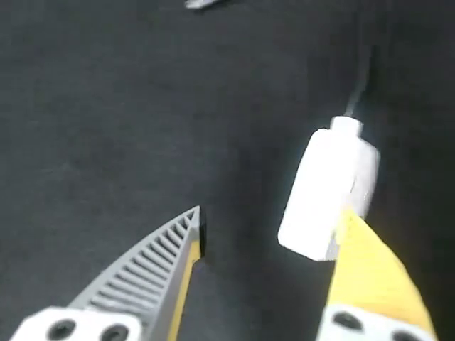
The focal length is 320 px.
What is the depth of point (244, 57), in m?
0.149
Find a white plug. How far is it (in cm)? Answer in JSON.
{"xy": [337, 172], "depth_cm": 11.5}
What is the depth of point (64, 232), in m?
0.159
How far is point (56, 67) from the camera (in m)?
0.156
